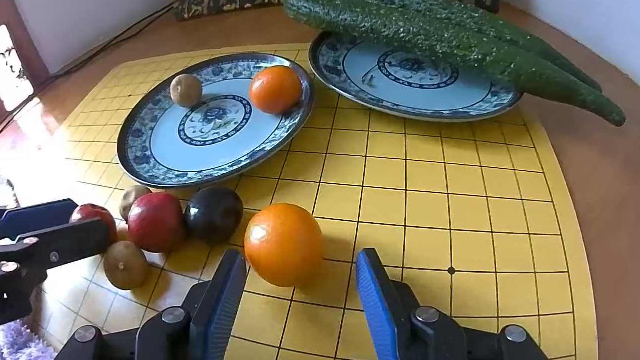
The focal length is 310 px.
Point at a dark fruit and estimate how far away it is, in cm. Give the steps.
Position in the image: (214, 212)
Opposite edges: (201, 240), (225, 187)
Size in pixels = sqrt((225 - 201)^2 + (240 - 187)^2) = 58 px
True size ≈ 2.8 cm
Distance = focal length * true size / size in pixels = 310 * 2.8 / 58 = 15.0 cm
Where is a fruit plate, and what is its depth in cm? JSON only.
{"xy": [167, 147], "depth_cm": 20.0}
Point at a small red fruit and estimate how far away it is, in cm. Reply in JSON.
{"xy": [156, 225], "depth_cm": 13.2}
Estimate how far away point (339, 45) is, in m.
0.250
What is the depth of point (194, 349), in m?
0.065
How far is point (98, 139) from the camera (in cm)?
23.1
